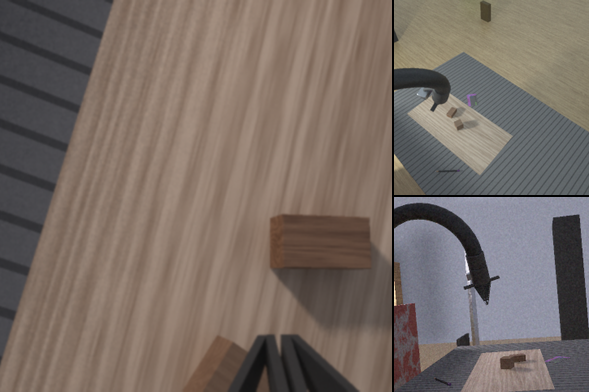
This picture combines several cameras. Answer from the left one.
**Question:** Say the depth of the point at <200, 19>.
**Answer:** 33.4 centimeters

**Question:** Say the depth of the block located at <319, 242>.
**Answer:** 30.3 centimeters

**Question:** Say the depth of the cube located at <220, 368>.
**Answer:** 27.0 centimeters

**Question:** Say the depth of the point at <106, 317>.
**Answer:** 29.7 centimeters

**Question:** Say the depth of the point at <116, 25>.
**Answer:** 32.3 centimeters

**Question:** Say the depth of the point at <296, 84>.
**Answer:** 34.0 centimeters

